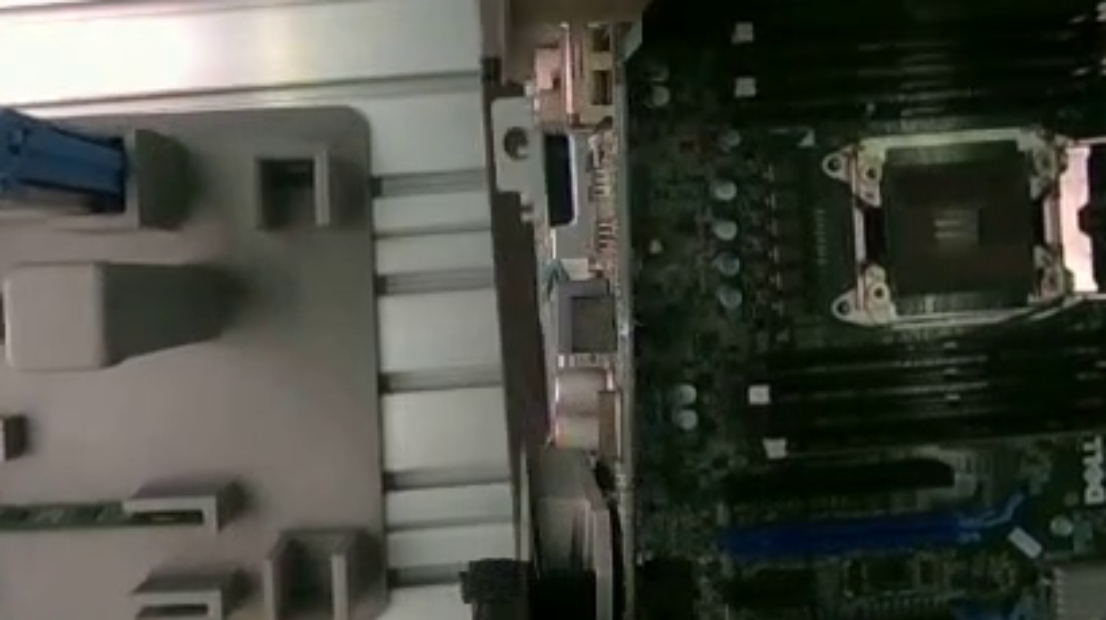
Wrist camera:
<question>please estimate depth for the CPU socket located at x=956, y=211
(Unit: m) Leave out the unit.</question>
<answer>0.413</answer>
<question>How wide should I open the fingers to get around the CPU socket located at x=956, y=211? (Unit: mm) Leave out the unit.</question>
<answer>80</answer>
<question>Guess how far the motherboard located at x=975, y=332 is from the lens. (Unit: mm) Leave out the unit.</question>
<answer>414</answer>
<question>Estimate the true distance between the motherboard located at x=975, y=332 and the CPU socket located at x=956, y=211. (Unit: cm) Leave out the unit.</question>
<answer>4.8</answer>
